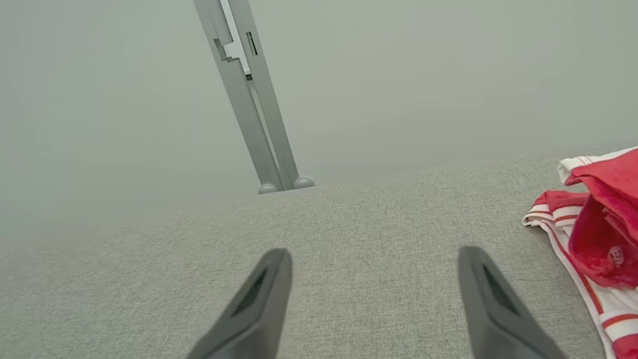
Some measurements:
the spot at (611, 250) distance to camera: 9.3 in.
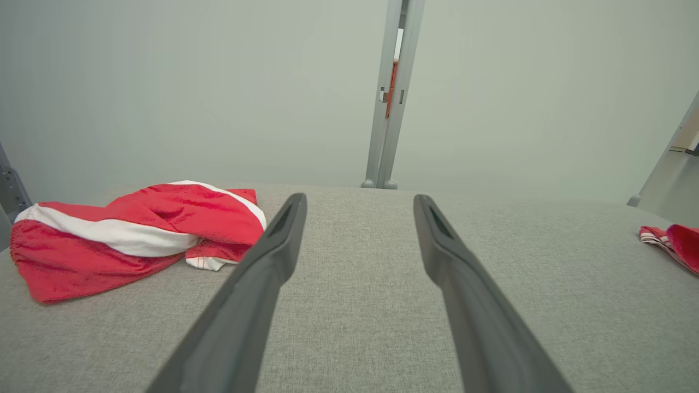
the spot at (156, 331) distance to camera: 8.0 in.
